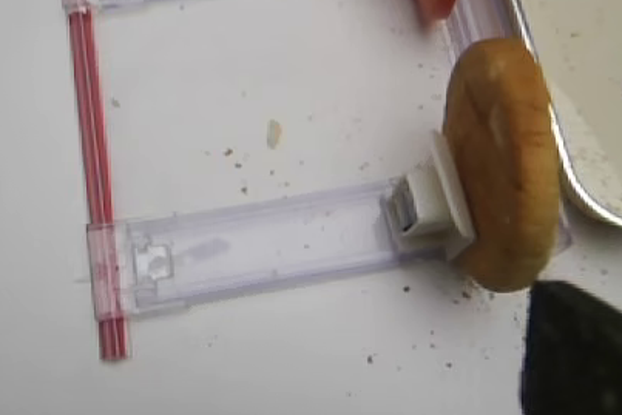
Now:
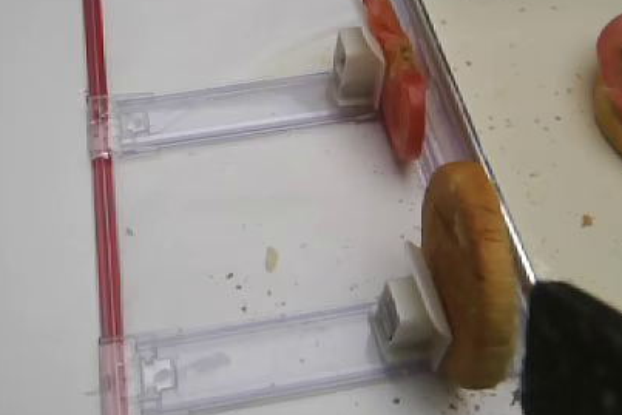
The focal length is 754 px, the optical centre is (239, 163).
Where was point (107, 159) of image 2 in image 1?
[85, 15]
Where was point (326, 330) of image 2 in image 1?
[333, 214]
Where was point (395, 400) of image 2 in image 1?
[405, 288]
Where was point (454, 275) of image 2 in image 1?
[485, 174]
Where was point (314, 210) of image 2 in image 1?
[322, 77]
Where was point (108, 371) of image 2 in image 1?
[99, 258]
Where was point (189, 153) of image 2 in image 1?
[180, 7]
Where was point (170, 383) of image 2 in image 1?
[166, 271]
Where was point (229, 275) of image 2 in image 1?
[227, 151]
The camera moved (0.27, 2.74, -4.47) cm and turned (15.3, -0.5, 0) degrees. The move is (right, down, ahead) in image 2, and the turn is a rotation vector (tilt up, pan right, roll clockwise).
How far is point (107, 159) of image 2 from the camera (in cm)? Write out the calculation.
Same point in image 1: (85, 15)
Lens distortion: small
Corrected for the turn = (85, 15) rotated by (-15.3, 0.5, 0) degrees = (94, 218)
Parallax in y = 218 − 159 = 59 px
Pixels from centre = 218 − 163 = 55 px
Depth = (focal length × move down − pixels from centre × move ahead) / parallax = (754 × 2.74 − 55 × (-4.47)) / 59 = (2065.96 − (-245.85)) / 59 = 2311.81 / 59 = 39.2 cm
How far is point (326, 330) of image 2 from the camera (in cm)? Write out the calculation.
Same point in image 1: (333, 214)
Lens distortion: small
Corrected for the turn = (333, 214) rotated by (-15.3, 0.5, 0) degrees = (345, 425)
Parallax in y = 425 − 330 = 95 px
Pixels from centre = 425 − 163 = 262 px
Depth = (focal length × move down − pixels from centre × move ahead) / parallax = (754 × 2.74 − 262 × (-4.47)) / 95 = (2065.96 − (-1171.14)) / 95 = 3237.1 / 95 = 34.1 cm
